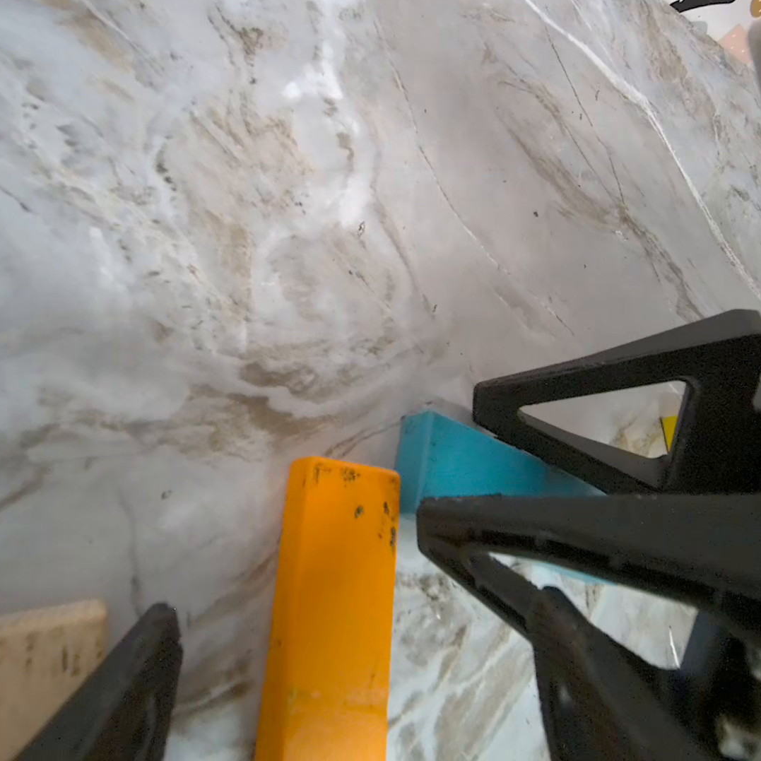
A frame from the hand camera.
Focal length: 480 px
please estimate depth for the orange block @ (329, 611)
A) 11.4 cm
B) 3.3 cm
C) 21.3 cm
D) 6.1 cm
A)

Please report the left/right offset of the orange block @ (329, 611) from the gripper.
left by 0.2 cm

